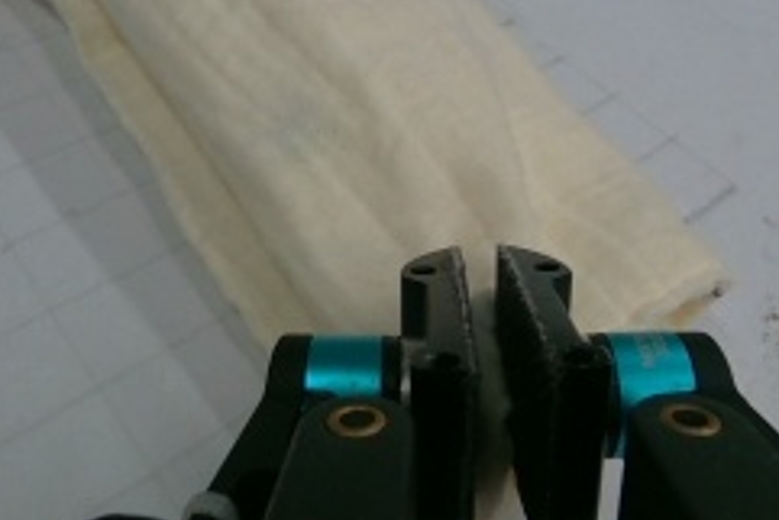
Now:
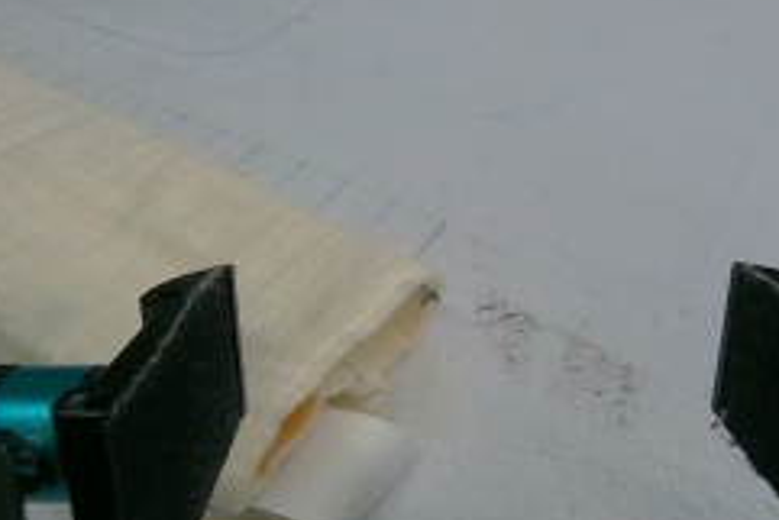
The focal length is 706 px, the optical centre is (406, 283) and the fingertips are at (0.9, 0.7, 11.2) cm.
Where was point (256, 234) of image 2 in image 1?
[519, 133]
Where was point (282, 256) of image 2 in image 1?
[550, 174]
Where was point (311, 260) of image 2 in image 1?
[580, 191]
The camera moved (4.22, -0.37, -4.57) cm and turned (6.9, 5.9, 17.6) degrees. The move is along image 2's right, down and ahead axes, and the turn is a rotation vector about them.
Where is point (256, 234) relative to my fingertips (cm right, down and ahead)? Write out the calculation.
Same point in image 1: (519, 133)
Lens distortion: small
Corrected for the turn = (519, 133) rotated by (-6.9, -5.9, -17.6) degrees = (409, 204)
Shift in x = 409 − 256 = 153 px
Pixels from centre = 409 − 406 = 3 px
Depth = (focal length × move right − pixels from centre × move ahead) / shift = (706 × 4.22 − 3 × (-4.57)) / 153 = (2979.32 − (-13.71)) / 153 = 2993.03 / 153 = 19.6 cm
Right of the camera = (x − centre x) × depth / focal length = (256 − 406) × 19.6 / 706 = -4.2 cm
Down from the camera = (y − centre y) × depth / focal length = (234 − 283) × 19.6 / 706 = -1.4 cm
Offset = (right, down, depth) − fingertips = (-4.2, -1.4, 19.6) − (0.9, 0.7, 11.2) = (-5.1, -2.1, 8.4) cm
Between the fingers? no
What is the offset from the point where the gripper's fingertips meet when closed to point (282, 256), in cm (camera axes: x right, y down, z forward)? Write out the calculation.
Same point in image 1: (550, 174)
Lens distortion: small
Corrected for the turn = (550, 174) rotated by (-6.9, -5.9, -17.6) degrees = (449, 233)
Shift in x = 449 − 282 = 167 px
Pixels from centre = 449 − 406 = 43 px
Depth = (focal length × move right − pixels from centre × move ahead) / shift = (706 × 4.22 − 43 × (-4.57)) / 167 = (2979.32 − (-196.51)) / 167 = 3175.83 / 167 = 19.0 cm
Right of the camera = (x − centre x) × depth / focal length = (282 − 406) × 19.0 / 706 = -3.3 cm
Down from the camera = (y − centre y) × depth / focal length = (256 − 283) × 19.0 / 706 = -0.7 cm
Offset = (right, down, depth) − fingertips = (-3.3, -0.7, 19.0) − (0.9, 0.7, 11.2) = (-4.2, -1.4, 7.8) cm
Between the fingers? no
